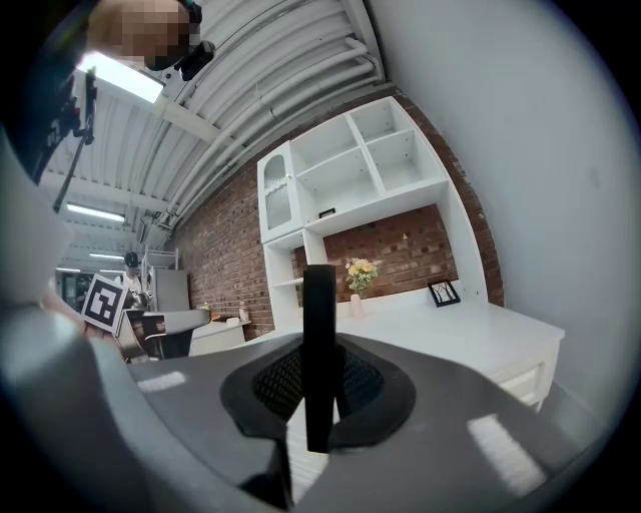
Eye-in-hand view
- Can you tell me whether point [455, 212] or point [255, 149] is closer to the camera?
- Point [455, 212].
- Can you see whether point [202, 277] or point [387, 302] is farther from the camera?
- Point [202, 277].
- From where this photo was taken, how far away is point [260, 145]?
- 141 cm.
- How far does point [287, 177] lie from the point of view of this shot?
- 80 cm.
